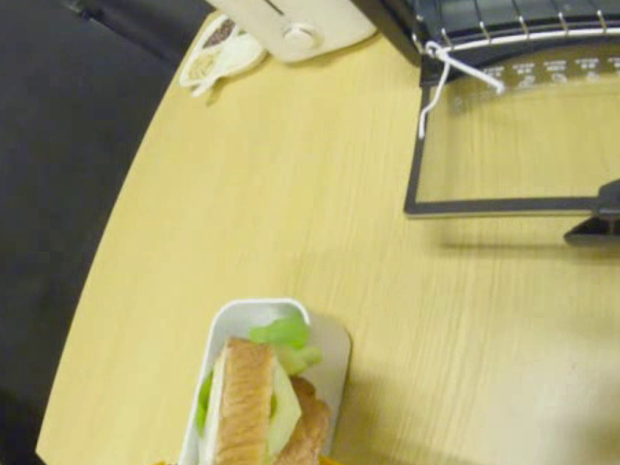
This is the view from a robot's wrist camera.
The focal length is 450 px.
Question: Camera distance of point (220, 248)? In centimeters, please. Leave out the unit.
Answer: 33.8

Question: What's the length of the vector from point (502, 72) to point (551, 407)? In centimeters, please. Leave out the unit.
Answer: 23.7

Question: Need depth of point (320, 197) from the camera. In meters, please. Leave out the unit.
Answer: 0.305

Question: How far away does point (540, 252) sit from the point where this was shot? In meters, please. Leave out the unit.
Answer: 0.200

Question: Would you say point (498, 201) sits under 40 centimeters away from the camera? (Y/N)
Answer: Y

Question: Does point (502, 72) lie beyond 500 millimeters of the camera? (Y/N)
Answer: N

